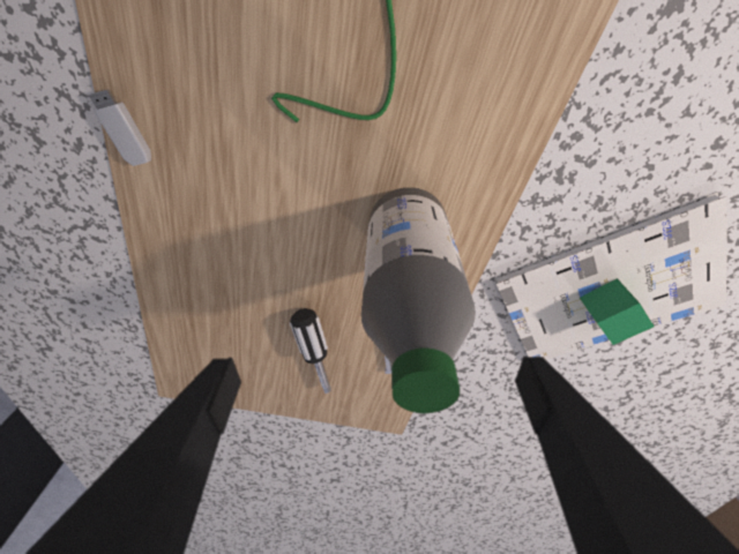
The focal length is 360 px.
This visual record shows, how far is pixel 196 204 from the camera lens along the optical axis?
28.6 cm

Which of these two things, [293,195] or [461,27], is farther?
[293,195]

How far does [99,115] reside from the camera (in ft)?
0.788

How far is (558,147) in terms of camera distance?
251 mm

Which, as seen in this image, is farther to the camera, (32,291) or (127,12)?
(32,291)

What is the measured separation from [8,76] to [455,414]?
505 millimetres

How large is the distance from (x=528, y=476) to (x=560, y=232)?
40.8cm

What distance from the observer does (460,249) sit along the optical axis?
301 mm

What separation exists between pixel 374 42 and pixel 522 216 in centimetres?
16.6

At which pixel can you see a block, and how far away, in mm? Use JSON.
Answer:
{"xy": [617, 312], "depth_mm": 283}

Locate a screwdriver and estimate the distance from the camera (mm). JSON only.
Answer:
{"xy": [311, 342], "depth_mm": 337}

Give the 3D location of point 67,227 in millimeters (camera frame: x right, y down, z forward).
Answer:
(-259, -42, 305)

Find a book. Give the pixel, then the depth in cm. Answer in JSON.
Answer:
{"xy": [634, 254], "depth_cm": 28.8}

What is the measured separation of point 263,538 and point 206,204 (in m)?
0.711

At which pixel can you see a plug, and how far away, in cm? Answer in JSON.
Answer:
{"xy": [120, 128], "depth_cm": 24.5}

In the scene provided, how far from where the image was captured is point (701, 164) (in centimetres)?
25.5

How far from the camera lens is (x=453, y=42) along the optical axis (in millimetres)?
216

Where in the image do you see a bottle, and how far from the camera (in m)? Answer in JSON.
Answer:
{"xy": [416, 298], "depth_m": 0.173}

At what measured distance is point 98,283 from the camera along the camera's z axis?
339 millimetres

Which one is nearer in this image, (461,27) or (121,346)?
(461,27)

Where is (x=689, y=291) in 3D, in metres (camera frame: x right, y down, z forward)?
(0.277, 0.012, 0.307)

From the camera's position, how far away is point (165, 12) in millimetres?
213
